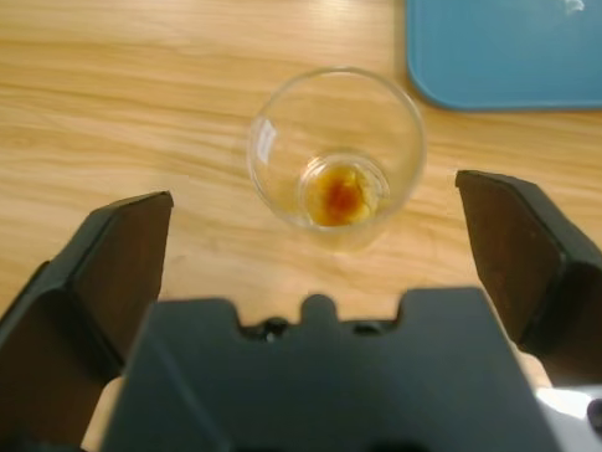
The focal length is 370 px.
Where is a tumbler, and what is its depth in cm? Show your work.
Pixel: (338, 158)
Endpoints: (299, 224), (374, 74)
Size in the image = sqrt((374 - 299)^2 + (224 - 74)^2) = 168 px
True size: about 11.0 cm
Depth = focal length * true size / size in the image = 370 * 11.0 / 168 = 24.2 cm
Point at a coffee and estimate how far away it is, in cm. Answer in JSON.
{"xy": [340, 190], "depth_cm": 23.2}
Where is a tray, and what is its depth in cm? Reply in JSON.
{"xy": [543, 3], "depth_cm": 23.8}
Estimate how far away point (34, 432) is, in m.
0.06
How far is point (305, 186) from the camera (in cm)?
23.7
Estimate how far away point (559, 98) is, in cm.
22.2
